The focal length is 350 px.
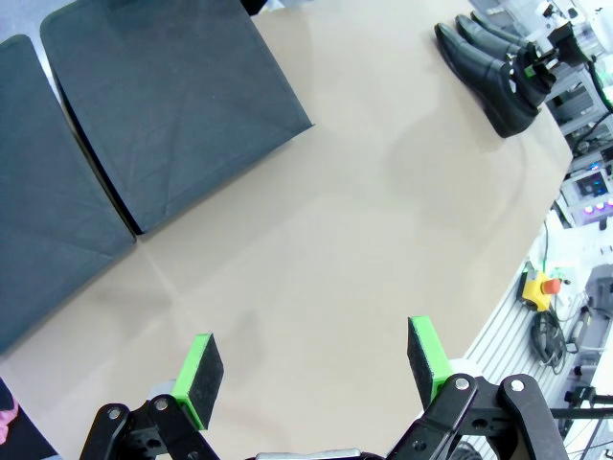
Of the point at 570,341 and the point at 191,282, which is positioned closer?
the point at 191,282

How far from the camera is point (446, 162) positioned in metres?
0.527

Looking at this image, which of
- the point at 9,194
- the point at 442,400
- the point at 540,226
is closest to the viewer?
the point at 442,400

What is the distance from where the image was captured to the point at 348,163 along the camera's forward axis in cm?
45.2

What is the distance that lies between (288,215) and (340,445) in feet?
0.950

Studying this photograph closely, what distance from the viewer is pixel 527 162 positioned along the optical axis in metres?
0.636

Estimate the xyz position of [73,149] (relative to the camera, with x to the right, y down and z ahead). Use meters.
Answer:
(-0.206, -0.076, 0.249)

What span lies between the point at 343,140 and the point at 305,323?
0.245 meters

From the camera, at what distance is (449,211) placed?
1.664ft

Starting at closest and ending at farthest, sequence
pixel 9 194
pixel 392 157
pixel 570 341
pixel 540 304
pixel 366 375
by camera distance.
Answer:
pixel 9 194 → pixel 366 375 → pixel 392 157 → pixel 540 304 → pixel 570 341

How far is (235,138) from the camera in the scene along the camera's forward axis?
1.074 feet

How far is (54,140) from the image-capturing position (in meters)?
0.239

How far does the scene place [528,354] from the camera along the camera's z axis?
2.358ft

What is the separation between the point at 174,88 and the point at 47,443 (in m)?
0.402

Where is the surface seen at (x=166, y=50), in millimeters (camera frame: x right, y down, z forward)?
(-141, -183, 289)

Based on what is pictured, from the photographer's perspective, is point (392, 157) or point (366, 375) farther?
point (392, 157)

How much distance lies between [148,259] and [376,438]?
0.352 m

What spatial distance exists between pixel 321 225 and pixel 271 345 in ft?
0.502

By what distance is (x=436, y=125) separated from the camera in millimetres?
536

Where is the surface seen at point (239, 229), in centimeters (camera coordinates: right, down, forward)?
(-7.6, -0.7, 38.0)

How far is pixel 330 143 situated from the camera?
448 millimetres

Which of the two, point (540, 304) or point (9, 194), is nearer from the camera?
point (9, 194)

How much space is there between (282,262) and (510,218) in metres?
0.444
